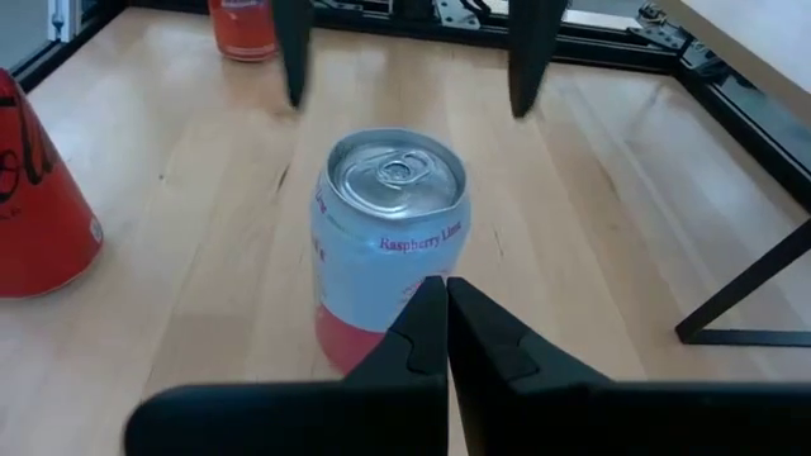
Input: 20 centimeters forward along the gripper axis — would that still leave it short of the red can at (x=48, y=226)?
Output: no
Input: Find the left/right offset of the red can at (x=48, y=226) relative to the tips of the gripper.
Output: From here, 0.19 meters left.
